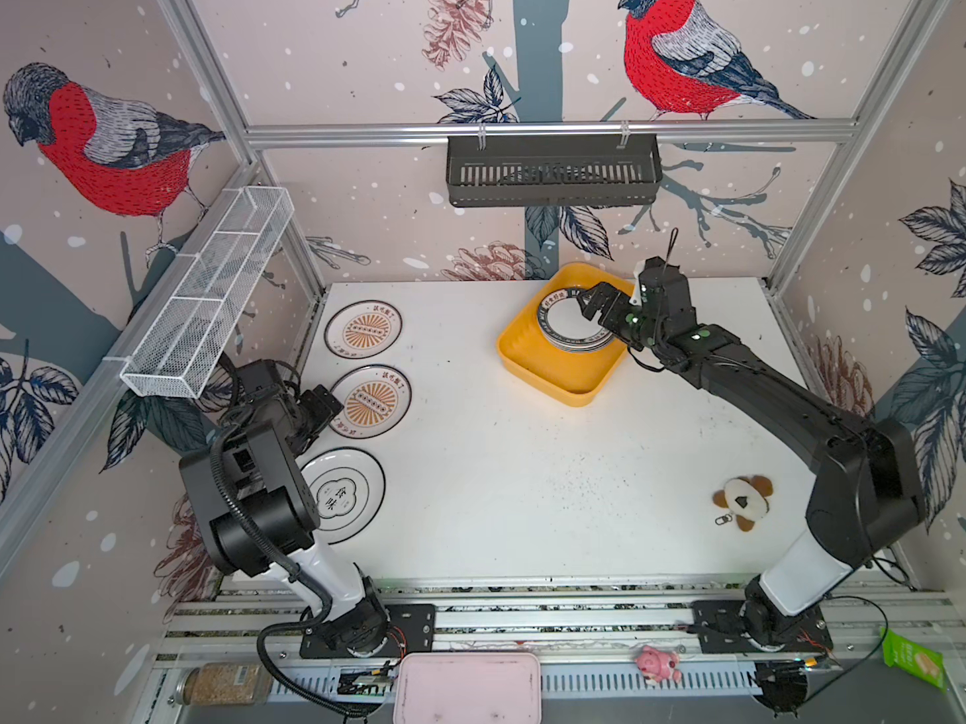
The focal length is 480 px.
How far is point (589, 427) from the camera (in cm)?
97.7
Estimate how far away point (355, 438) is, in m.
0.949
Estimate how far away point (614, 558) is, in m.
0.820
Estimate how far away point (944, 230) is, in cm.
74.9
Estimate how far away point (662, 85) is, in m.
0.906
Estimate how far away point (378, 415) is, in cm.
99.0
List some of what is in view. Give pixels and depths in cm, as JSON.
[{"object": "green snack packet", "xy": [929, 665], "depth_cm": 70.3}, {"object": "black hanging wire basket", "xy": [481, 171], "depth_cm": 95.1}, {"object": "pink pig toy", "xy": [657, 666], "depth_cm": 69.0}, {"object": "white wire mesh shelf", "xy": [210, 282], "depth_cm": 80.8}, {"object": "brown white plush toy", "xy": [746, 498], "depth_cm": 84.4}]
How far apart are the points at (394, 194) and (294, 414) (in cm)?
56.5
